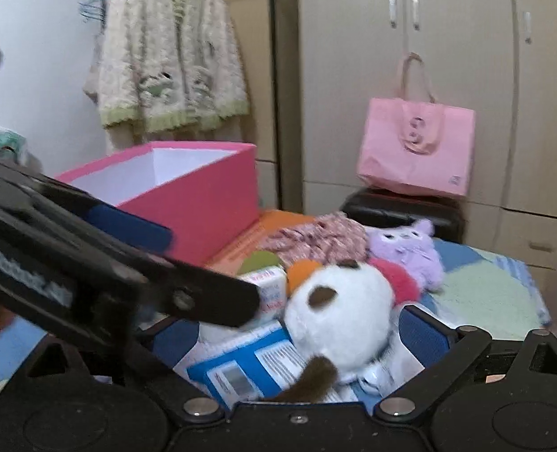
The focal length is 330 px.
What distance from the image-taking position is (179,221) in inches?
12.77

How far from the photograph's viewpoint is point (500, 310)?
10.46 inches

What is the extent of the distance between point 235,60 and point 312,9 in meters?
0.35

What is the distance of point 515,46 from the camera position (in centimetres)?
69.6

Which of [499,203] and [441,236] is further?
[499,203]

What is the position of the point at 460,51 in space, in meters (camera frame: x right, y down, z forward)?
(0.536, -0.530, 0.788)

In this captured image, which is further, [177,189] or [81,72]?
[81,72]

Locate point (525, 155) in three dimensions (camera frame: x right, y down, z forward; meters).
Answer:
(0.758, -0.227, 0.808)

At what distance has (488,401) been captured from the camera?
0.161ft

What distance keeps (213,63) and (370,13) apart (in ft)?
1.93

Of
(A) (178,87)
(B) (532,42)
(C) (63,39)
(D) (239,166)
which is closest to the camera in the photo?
(D) (239,166)

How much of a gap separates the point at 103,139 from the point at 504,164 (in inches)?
68.01

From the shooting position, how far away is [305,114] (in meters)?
1.10

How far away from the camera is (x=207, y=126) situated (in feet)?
3.83

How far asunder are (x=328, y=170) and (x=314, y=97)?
25.9cm

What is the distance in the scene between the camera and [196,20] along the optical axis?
1022 mm

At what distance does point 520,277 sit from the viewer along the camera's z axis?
0.32m

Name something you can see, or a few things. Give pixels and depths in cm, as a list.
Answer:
- open pink box (197, 190): 34.4 cm
